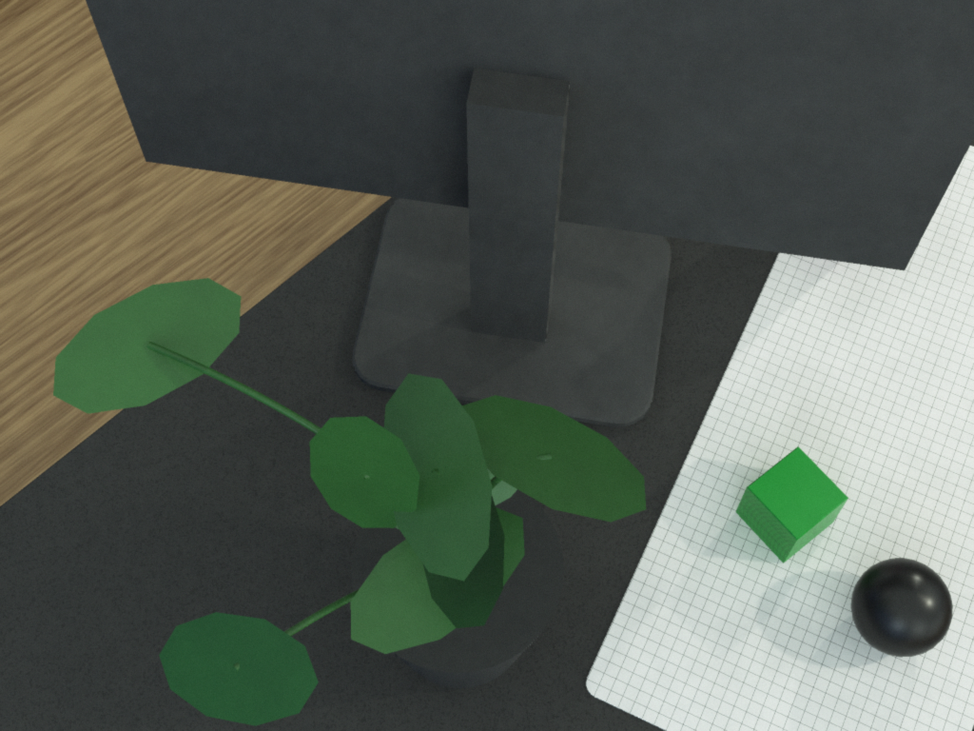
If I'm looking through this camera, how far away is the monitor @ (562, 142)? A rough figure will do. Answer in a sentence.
The monitor @ (562, 142) appears at a camera distance of 0.81 meters.

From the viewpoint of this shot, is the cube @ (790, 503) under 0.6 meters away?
Nope

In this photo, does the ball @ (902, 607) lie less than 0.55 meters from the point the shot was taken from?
Nope

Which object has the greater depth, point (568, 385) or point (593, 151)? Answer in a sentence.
Between point (568, 385) and point (593, 151), the greater distance from the camera belongs to point (568, 385).

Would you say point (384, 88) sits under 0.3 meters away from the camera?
Nope

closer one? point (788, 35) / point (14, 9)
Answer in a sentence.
Between point (788, 35) and point (14, 9), the one more in the foreground is point (788, 35).

